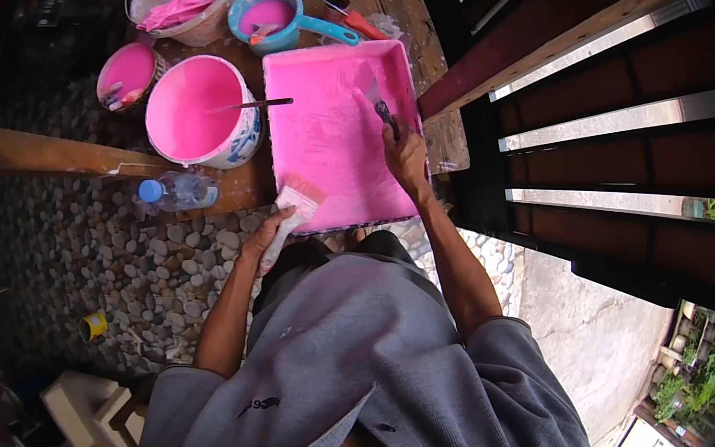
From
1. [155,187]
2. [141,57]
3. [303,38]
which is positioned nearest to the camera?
[155,187]

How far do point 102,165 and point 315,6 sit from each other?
0.563 meters

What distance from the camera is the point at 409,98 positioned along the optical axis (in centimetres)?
52.5

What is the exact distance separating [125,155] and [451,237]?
1.752ft

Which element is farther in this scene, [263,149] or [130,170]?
[263,149]

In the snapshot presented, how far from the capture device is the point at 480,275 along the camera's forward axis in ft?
1.278

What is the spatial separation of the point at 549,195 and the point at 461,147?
143.7cm

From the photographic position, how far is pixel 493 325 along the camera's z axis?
0.316 meters

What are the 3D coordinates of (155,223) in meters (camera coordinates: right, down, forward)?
(-0.458, 0.005, 0.559)

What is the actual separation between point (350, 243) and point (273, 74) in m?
0.915

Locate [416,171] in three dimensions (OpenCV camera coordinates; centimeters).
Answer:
(9.2, -7.9, 44.7)

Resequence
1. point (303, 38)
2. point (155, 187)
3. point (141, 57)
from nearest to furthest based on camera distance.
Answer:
point (155, 187) → point (141, 57) → point (303, 38)

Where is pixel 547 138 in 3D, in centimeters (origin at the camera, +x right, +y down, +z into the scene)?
(123.4, -51.1, 153.9)

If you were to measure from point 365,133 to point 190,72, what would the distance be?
351mm

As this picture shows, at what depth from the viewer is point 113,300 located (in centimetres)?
125.1

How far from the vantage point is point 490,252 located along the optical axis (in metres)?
1.542

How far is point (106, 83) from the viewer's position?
37.9cm

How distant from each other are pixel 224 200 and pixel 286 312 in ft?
1.104

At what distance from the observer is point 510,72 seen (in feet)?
0.840

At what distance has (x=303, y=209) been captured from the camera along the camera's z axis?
0.513m

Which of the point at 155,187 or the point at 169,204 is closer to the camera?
the point at 155,187

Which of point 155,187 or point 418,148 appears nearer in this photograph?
point 155,187

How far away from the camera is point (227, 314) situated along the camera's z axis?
1.284 feet
